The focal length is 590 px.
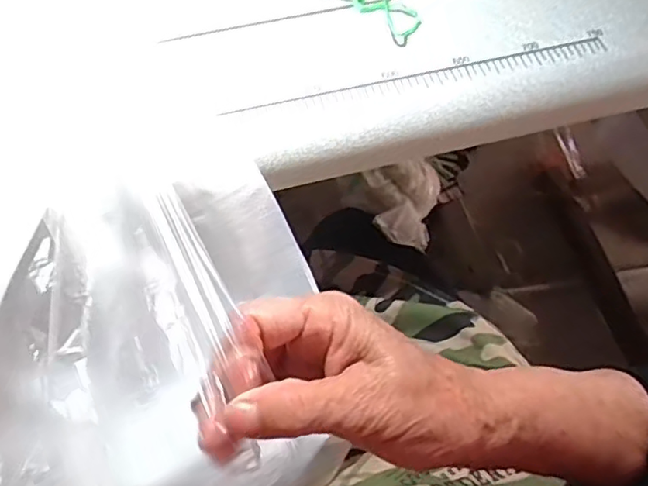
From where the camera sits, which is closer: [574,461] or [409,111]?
[574,461]

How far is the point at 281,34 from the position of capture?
0.39 m

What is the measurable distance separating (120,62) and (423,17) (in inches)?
7.99

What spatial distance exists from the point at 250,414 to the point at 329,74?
9.06 inches

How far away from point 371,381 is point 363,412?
0.52 inches

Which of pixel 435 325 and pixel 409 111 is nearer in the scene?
pixel 409 111

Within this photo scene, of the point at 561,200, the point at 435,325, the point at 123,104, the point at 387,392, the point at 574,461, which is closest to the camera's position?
the point at 387,392

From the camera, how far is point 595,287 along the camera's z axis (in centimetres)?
97.9

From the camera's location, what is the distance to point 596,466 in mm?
282

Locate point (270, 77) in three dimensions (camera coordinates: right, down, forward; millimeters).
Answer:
(-35, -106, 373)

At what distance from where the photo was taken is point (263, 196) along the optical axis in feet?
1.19

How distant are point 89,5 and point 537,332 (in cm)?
81.3

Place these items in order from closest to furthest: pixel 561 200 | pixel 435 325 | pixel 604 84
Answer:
pixel 604 84 → pixel 435 325 → pixel 561 200

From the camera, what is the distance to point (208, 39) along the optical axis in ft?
1.25

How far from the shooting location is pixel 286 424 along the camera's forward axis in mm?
227

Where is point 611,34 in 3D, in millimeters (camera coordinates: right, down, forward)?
(187, -138, 405)

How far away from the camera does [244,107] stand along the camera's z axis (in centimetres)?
36.4

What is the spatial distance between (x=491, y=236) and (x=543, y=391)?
0.81 m

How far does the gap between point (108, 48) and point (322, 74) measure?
0.14 metres

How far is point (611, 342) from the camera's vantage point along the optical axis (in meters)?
0.95

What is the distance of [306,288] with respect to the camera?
37.9cm

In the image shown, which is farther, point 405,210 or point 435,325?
point 405,210

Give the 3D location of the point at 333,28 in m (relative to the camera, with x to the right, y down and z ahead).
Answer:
(0.006, -0.143, 0.390)
